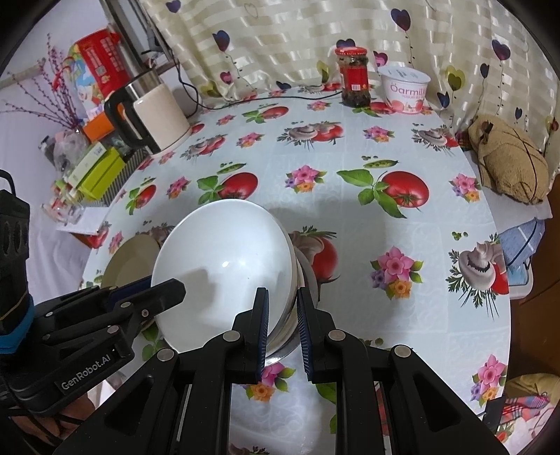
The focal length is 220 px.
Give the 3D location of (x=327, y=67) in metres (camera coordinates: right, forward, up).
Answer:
(0.121, 0.405, 0.427)

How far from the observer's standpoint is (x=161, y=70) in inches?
18.73

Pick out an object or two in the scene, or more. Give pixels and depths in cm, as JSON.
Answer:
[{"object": "white bowl", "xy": [231, 266], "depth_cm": 17.5}, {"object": "steel bowl", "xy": [285, 333], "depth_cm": 13.2}]

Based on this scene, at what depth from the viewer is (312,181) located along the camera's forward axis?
28.8cm

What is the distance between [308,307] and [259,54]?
57.3cm

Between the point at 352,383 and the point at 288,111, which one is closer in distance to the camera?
the point at 352,383

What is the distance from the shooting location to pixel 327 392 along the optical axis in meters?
0.154

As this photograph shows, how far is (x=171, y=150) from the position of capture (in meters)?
0.483

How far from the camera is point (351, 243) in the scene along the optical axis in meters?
0.225

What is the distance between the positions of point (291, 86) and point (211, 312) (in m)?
0.587

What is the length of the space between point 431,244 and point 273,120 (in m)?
0.389

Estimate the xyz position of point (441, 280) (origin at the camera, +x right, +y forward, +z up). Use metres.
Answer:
(0.167, 0.173, -0.044)

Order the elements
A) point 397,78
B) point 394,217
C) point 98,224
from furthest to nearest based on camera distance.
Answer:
point 98,224, point 397,78, point 394,217

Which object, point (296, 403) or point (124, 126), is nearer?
point (296, 403)

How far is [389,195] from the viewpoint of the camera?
0.243 m

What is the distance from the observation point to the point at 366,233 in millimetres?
226

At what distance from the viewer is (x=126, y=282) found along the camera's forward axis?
261 millimetres

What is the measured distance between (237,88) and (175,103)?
0.616 feet
